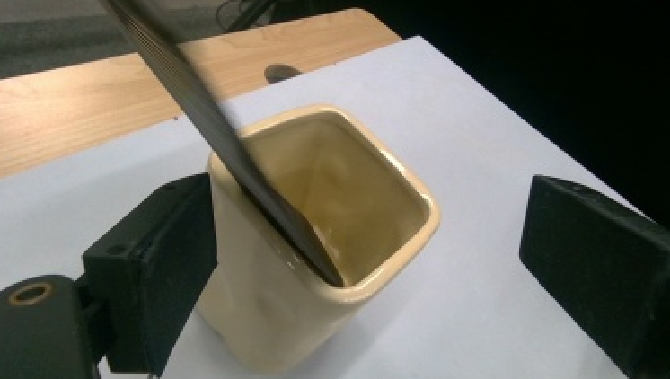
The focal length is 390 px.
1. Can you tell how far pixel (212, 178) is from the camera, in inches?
5.6 inches
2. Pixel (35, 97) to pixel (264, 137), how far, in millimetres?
228 millimetres
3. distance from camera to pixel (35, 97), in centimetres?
28.5 centimetres
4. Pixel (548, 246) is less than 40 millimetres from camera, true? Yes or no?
no
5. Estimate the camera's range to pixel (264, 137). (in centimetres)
17.2 centimetres
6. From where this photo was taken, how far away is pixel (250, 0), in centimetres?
176.8 centimetres
